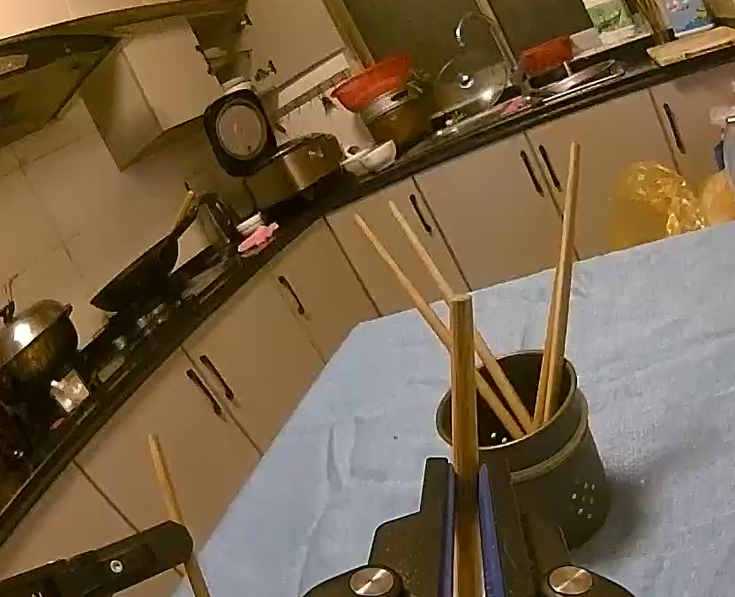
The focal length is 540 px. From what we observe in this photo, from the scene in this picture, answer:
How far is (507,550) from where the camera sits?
0.083 m

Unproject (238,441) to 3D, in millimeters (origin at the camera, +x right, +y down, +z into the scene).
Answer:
(-320, 339, 1264)

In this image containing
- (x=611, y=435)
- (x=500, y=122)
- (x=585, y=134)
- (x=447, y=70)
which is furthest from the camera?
(x=447, y=70)

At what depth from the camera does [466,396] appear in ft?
0.380

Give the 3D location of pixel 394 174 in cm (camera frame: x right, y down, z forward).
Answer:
(7.6, -37.6, 161.6)

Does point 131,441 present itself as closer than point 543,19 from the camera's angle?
Yes

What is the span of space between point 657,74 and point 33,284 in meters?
1.831

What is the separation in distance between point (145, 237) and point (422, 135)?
41.28 inches

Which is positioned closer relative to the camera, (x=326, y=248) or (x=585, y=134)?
(x=585, y=134)

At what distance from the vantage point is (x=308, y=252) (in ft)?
5.492

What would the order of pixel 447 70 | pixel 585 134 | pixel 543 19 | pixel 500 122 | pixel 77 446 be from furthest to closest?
pixel 447 70 → pixel 543 19 → pixel 500 122 → pixel 585 134 → pixel 77 446

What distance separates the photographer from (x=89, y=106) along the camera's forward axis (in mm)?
1669

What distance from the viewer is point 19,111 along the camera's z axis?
1.296 meters

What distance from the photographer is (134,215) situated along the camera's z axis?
1.781 metres

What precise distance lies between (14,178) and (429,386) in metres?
1.551

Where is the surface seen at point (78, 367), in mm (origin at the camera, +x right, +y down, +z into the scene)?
(-725, 155, 1203)

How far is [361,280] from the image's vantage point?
185.7 cm

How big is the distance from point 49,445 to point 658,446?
1049 millimetres

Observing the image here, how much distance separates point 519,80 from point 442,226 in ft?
1.888

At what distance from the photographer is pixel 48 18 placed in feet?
3.881

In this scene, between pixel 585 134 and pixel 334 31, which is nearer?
pixel 585 134

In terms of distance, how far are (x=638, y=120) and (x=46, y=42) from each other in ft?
5.114

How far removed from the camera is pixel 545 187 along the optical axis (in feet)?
4.749
